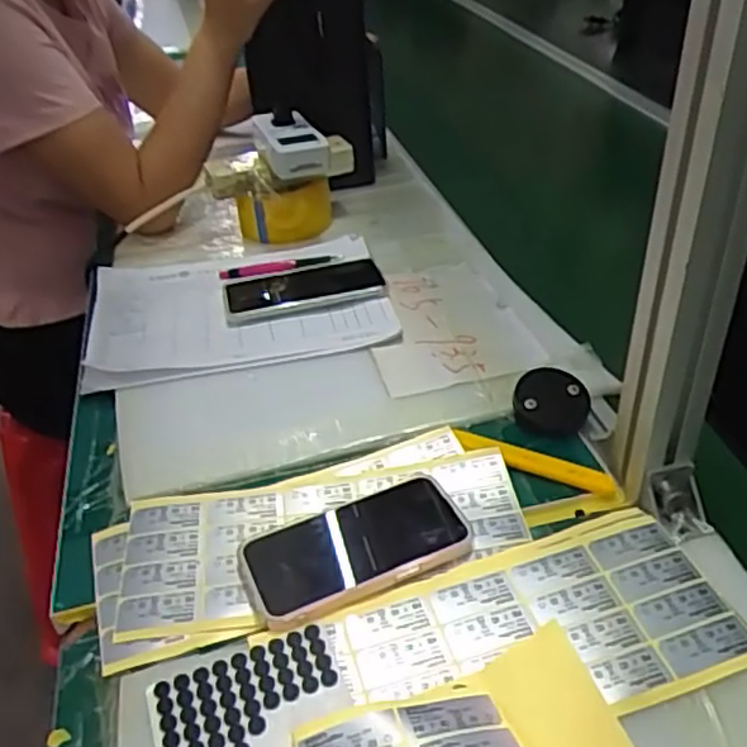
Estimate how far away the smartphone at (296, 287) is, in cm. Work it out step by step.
Opposite edges: (225, 305), (382, 274)
Real size across the view ≈ 16.4 cm
Apparent size = √((382 - 225)² + (305 - 274)²) = 160 px
Focal length ≈ 780 px
Depth = focal length · real size / apparent size = 780 · 16.4 / 160 = 79.9 cm
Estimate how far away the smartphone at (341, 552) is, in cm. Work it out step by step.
Opposite edges: (245, 593), (460, 511)
Real size across the view ≈ 15.4 cm
Apparent size = √((460 - 245)² + (593 - 511)²) = 230 px
Depth = focal length · real size / apparent size = 780 · 15.4 / 230 = 52.2 cm
